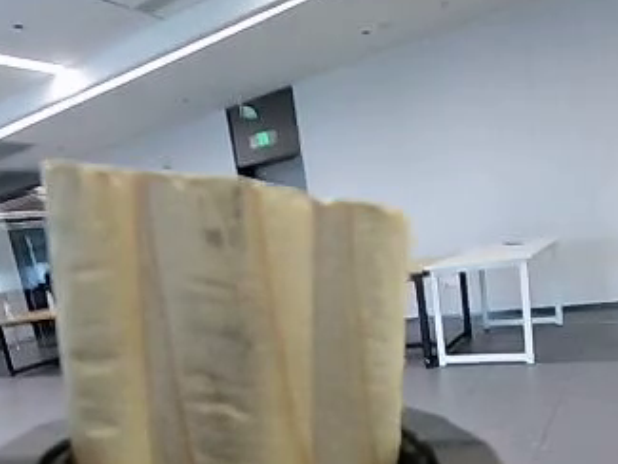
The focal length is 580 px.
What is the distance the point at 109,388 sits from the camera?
0.067 meters

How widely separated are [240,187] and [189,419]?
0.095 ft

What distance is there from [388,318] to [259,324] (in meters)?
0.017

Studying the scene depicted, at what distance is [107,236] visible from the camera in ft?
0.219

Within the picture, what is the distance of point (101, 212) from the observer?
0.221 ft

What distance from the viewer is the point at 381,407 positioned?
71mm

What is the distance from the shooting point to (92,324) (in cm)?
6.7

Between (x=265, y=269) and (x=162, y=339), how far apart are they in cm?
1.5

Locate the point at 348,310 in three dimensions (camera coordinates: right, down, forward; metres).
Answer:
(0.005, 0.010, 0.070)

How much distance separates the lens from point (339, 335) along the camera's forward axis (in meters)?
0.070

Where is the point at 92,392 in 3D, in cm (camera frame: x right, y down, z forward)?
(-2.7, 2.0, 6.7)

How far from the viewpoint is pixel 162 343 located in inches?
2.65

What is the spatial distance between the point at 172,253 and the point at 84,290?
0.038ft

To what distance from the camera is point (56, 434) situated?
0.072 metres

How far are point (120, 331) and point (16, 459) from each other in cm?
2.2

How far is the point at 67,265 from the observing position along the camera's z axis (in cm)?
6.8

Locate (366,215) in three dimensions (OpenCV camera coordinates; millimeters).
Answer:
(7, -2, 75)
